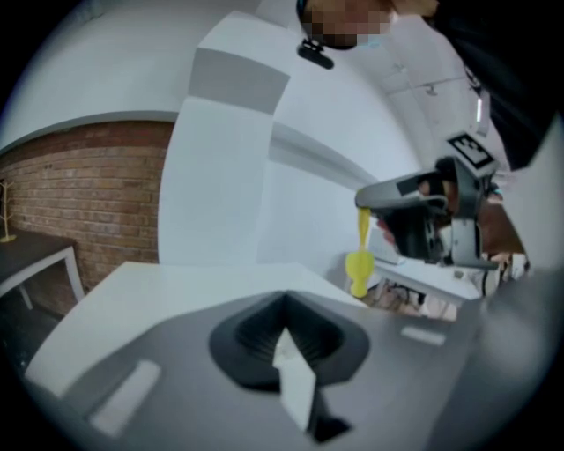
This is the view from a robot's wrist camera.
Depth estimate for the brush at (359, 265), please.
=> About 0.139 meters.
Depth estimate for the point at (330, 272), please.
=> About 1.090 meters.
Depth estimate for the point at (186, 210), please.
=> About 0.421 meters.
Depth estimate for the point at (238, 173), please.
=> About 0.493 meters.
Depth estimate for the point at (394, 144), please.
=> About 1.264 meters.
